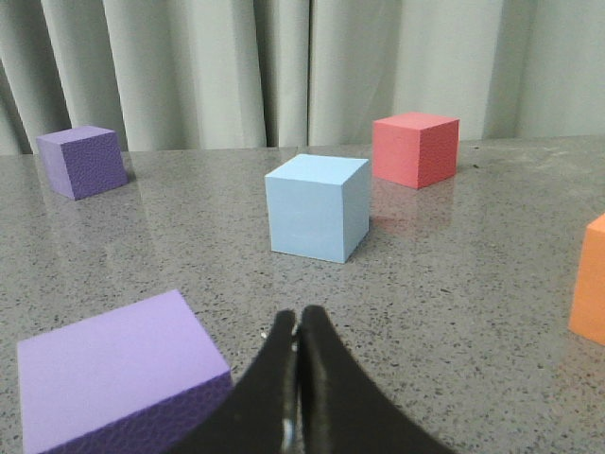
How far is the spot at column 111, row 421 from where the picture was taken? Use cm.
About 13.7 cm
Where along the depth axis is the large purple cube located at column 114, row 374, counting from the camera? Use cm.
About 15.5 cm
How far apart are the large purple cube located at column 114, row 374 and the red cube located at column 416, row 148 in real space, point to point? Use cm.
About 35.9 cm
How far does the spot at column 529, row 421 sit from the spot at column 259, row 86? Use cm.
About 51.1 cm
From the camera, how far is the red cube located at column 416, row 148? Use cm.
About 44.7 cm
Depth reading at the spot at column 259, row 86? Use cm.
About 61.6 cm
